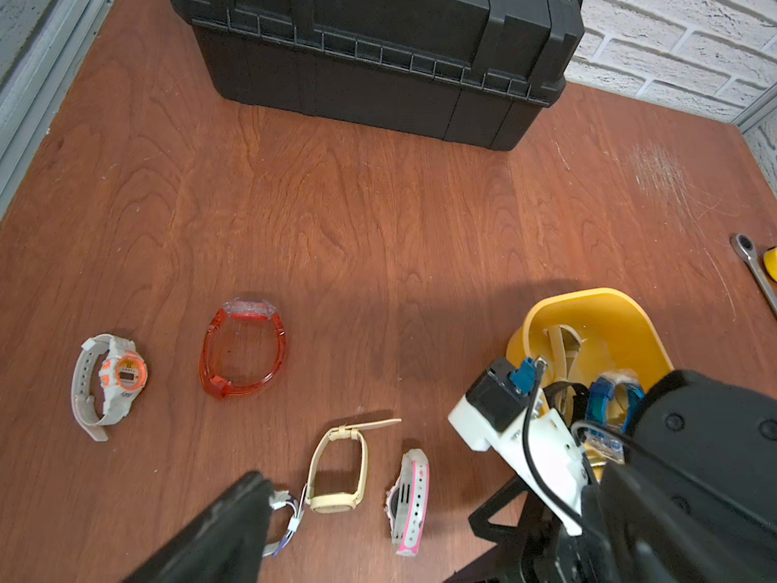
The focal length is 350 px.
Counting everything to the gripper's right as seen by the camera, is the watch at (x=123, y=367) one of the things counted? no
Swiping the watch away from the gripper: right or left, from the camera's view? left
